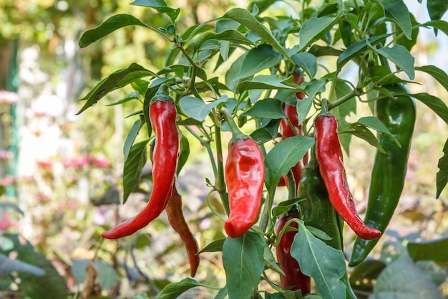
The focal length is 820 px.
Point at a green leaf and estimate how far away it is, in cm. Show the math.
Pixel: (114, 83)
Opposite edges: (76, 113), (144, 67)
Apparent span = sqrt((144 - 76)^2 + (113 - 67)^2) = 82 px
Actual span: about 6.5 cm
Depth = focal length * actual span / apparent span = 820 * 6.5 / 82 = 65.0 cm
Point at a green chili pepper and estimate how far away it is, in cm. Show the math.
Pixel: (387, 165)
Opposite edges: (358, 263), (404, 87)
Apparent span = sqrt((404 - 358)^2 + (263 - 87)^2) = 182 px
Actual span: about 17.5 cm
Depth = focal length * actual span / apparent span = 820 * 17.5 / 182 = 78.8 cm
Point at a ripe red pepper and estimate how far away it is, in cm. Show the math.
Pixel: (159, 165)
Opposite edges: (132, 233), (171, 98)
Apparent span = sqrt((171 - 132)^2 + (233 - 98)^2) = 141 px
Actual span: about 11.4 cm
Depth = focal length * actual span / apparent span = 820 * 11.4 / 141 = 66.3 cm
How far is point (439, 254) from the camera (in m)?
1.000
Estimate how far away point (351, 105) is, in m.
0.854
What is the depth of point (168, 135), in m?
0.673
